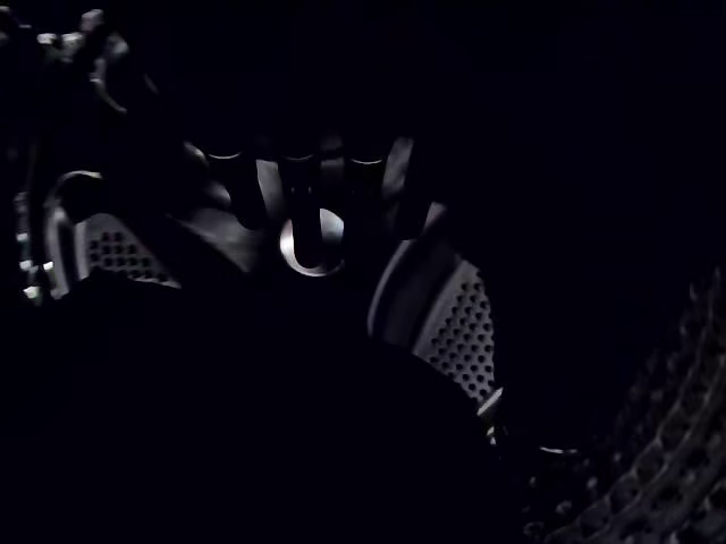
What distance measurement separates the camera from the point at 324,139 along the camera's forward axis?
9.8cm

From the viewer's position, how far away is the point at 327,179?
97 millimetres

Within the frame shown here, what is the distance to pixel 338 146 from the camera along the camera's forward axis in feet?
0.328

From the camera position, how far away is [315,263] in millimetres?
129

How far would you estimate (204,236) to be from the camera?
150 mm
